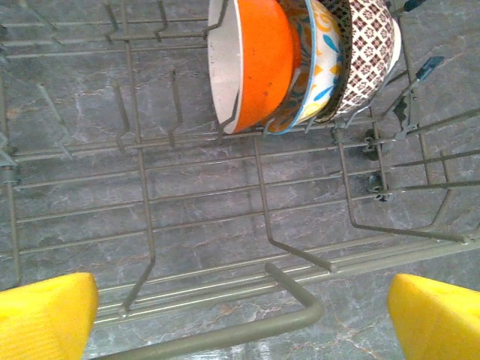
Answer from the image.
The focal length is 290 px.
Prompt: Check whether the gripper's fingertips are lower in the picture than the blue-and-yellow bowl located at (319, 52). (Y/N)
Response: Y.

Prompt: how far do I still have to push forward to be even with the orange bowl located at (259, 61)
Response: 13.5 centimetres.

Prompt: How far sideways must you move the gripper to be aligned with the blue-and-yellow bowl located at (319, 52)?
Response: 5.2 centimetres to the right.

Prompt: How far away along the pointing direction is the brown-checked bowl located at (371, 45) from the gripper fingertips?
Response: 15.7 centimetres.

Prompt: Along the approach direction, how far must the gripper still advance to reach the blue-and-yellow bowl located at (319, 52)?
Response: 15.2 centimetres.

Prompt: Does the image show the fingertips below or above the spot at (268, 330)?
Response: Above.

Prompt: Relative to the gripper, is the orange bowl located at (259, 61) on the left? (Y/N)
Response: N.

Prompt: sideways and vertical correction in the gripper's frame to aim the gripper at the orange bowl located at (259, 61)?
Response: 1.0 centimetres to the right / 5.7 centimetres up.

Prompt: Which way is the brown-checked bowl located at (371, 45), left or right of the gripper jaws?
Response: Right.

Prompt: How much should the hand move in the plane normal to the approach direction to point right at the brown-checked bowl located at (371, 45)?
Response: 9.0 centimetres to the right / 6.7 centimetres up.

